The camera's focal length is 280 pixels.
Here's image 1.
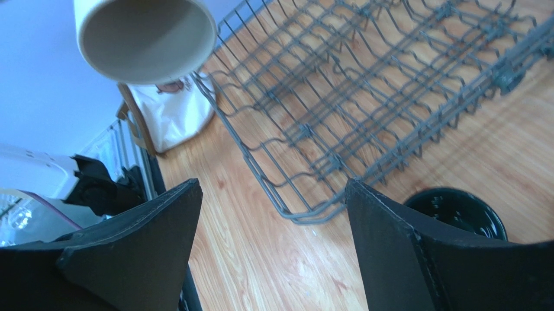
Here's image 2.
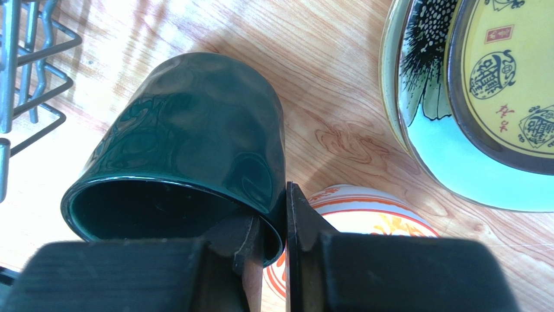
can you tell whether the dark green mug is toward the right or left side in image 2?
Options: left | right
left
